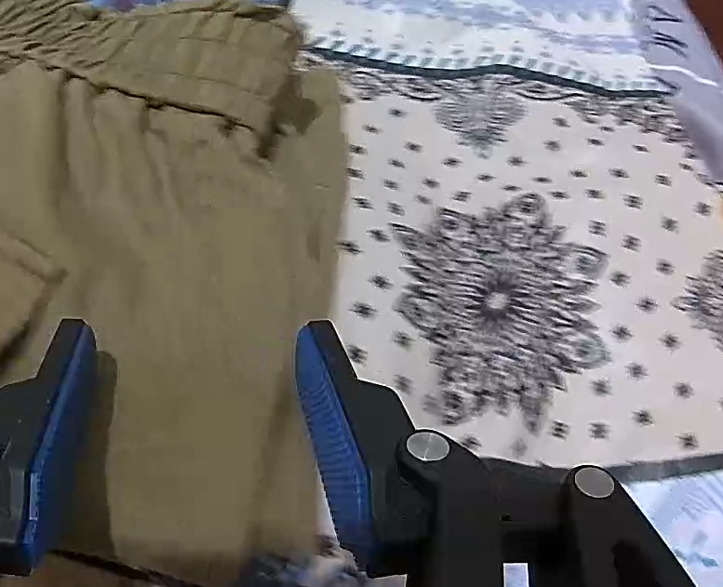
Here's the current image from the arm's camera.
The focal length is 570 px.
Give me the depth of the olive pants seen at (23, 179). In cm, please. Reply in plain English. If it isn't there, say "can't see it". The distance between the lens and the olive pants seen at (23, 179) is 13.7 cm.
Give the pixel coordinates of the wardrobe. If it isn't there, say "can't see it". can't see it
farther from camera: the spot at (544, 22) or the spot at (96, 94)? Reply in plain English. For the spot at (544, 22) versus the spot at (96, 94), the deeper object is the spot at (544, 22).
